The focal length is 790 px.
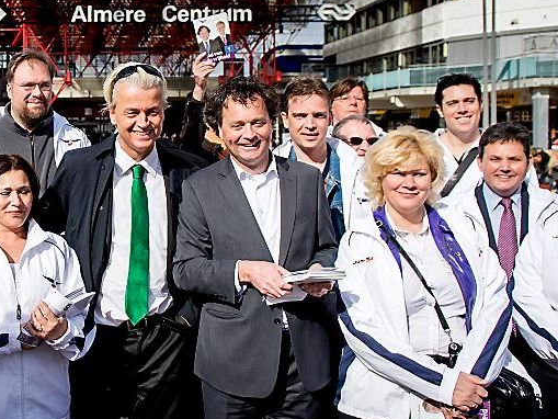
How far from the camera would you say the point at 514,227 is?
4874mm

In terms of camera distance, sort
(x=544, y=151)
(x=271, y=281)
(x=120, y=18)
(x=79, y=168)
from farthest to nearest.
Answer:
(x=120, y=18) → (x=544, y=151) → (x=79, y=168) → (x=271, y=281)

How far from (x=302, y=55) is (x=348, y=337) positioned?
7149 centimetres

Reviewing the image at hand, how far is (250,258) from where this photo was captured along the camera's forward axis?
3.97 m

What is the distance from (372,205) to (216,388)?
1.22 meters

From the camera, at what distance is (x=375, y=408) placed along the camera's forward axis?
3754 mm

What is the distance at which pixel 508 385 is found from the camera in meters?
3.85

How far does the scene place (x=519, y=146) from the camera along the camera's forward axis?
4934 millimetres

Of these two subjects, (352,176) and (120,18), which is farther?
(120,18)

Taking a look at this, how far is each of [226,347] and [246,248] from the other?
0.51 meters

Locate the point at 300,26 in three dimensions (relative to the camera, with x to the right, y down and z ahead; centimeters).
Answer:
(127, -1066, 4656)

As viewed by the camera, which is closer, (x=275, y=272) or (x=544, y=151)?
(x=275, y=272)

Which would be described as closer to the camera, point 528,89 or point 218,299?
point 218,299

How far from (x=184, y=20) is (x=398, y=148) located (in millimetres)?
37373

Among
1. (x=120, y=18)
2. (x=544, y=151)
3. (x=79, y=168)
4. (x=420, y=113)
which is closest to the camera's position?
(x=79, y=168)

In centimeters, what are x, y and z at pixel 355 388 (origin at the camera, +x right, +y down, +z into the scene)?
(37, 86, 382)

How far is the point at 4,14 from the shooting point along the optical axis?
37447 mm

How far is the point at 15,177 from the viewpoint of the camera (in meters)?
4.01

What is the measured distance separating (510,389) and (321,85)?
2.28 meters

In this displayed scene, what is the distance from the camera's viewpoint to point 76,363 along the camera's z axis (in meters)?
4.31

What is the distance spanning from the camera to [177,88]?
4328 cm

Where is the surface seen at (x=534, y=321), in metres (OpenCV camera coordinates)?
(1.35, 0.60, 4.27)

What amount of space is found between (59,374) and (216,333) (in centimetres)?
84
